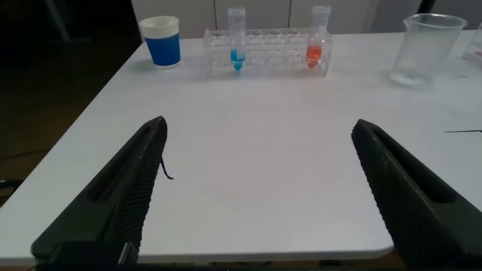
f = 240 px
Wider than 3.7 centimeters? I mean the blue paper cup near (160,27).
yes
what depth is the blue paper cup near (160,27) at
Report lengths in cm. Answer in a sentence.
The range from the camera to the blue paper cup near (160,27) is 46.0 centimeters.
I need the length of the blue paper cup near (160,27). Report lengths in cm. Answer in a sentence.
Measured end to end, the blue paper cup near (160,27) is approximately 10.7 centimeters.
